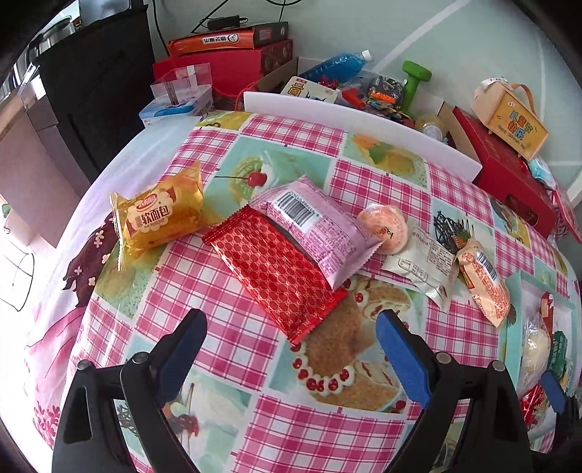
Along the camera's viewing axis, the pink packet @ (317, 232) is 170mm out.
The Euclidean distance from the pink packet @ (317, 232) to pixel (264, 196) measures 60mm.
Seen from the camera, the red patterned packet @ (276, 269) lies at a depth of 177mm.
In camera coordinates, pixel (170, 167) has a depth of 232mm.
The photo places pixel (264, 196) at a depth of 194mm.
